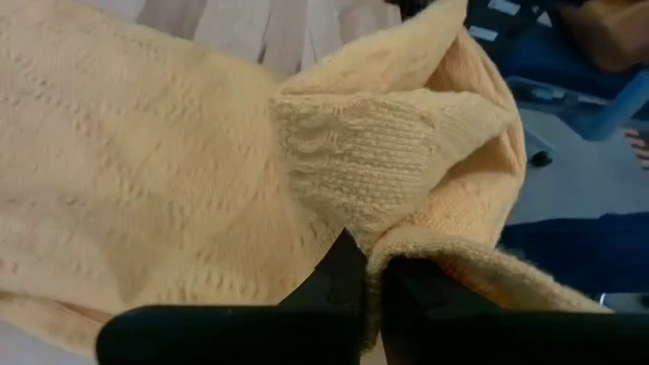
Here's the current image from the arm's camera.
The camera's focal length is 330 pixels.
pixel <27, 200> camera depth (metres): 0.17
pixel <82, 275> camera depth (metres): 0.16
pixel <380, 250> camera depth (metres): 0.08
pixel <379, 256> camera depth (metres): 0.08
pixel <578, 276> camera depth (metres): 0.61
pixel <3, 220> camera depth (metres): 0.16
